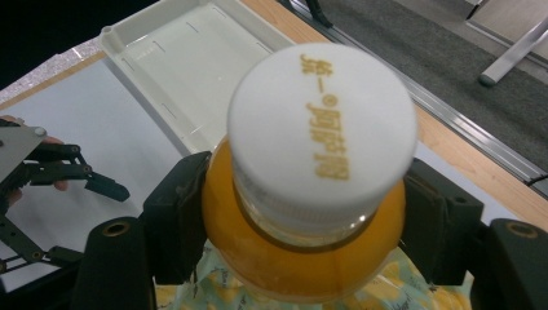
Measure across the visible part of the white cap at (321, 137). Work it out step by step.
Real size ≈ 3.3 cm
Edge pixels: (232, 152), (416, 122)
Apparent size = √((416 − 232)² + (152 − 122)²) = 186 px
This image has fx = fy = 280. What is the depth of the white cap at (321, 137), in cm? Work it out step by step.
Distance = focal length × real size ÷ apparent size = 280 × 3.3 ÷ 186 = 5.0 cm
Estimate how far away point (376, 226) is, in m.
0.075
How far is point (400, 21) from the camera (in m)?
1.370
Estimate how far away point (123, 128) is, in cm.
37.6
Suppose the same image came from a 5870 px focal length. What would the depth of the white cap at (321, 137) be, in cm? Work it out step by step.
Distance = focal length × real size ÷ apparent size = 5870 × 3.3 ÷ 186 = 104.1 cm
